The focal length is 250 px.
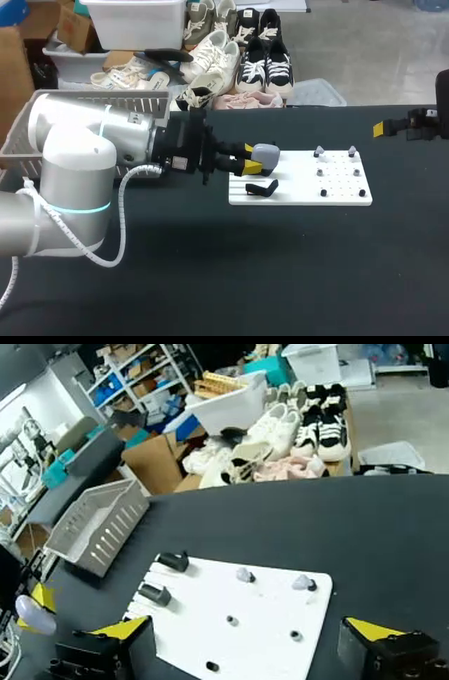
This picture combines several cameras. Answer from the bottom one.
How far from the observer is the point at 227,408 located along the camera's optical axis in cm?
119.5

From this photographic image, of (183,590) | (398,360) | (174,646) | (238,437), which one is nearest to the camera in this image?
(174,646)

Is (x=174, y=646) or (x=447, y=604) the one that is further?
(x=174, y=646)

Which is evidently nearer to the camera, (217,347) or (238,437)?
(238,437)

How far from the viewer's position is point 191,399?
1303mm

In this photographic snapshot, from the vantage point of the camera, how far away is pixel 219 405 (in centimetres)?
120.1

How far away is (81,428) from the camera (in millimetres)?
3213

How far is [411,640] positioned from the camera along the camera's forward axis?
6.0cm

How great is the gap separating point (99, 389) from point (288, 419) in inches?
176.56

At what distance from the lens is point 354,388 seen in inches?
42.23

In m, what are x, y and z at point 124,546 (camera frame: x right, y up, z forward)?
(-0.229, -0.075, 0.543)

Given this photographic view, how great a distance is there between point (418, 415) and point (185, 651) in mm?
2298

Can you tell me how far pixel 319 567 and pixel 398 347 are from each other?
2.96 meters

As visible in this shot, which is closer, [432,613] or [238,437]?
[432,613]

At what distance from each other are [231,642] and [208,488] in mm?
338

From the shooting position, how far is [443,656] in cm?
14.0

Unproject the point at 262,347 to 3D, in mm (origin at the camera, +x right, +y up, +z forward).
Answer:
(204, 1005, 1300)

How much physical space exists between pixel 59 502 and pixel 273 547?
1450 mm

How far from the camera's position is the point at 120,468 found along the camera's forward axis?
1.55 metres

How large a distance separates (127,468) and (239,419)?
81.6cm

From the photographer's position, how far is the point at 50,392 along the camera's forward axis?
11.982 ft

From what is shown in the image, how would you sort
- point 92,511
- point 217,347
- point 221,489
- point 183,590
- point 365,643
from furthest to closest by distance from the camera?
1. point 217,347
2. point 92,511
3. point 221,489
4. point 183,590
5. point 365,643

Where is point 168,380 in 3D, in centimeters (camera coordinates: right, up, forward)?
(-86.3, 196.1, 336.3)
